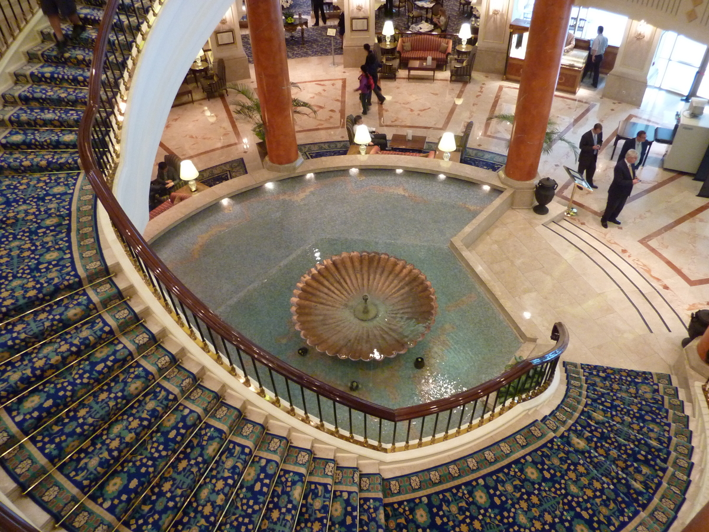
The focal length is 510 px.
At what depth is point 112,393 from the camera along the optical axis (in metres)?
3.17

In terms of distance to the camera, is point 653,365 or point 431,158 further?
point 431,158

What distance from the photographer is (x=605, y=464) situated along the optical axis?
12.7 feet

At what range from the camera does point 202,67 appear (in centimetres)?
1156

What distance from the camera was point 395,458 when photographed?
13.4ft

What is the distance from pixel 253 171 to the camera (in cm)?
864

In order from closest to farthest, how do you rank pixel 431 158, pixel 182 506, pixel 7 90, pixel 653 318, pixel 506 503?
pixel 182 506 < pixel 506 503 < pixel 7 90 < pixel 653 318 < pixel 431 158

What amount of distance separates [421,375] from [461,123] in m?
6.65

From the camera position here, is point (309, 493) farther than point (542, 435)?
No

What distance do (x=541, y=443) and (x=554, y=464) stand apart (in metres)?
0.24

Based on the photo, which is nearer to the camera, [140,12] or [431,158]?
[140,12]

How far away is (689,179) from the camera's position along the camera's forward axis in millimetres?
8594

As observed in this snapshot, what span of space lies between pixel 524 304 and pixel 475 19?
12308 mm

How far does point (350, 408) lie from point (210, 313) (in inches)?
46.0

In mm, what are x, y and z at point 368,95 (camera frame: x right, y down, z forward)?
(299, -3518, 10469)

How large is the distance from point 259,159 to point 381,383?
5.62 m

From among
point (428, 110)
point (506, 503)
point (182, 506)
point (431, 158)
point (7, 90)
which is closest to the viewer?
point (182, 506)

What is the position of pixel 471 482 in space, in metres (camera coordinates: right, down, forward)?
(0.88, 1.62, 3.80)

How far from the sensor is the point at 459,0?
16781 millimetres

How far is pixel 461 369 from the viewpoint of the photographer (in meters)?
5.29

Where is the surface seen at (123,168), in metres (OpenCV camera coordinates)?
(-2.11, -0.89, 4.63)

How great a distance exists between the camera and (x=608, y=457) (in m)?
4.00

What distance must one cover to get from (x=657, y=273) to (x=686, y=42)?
26.1ft
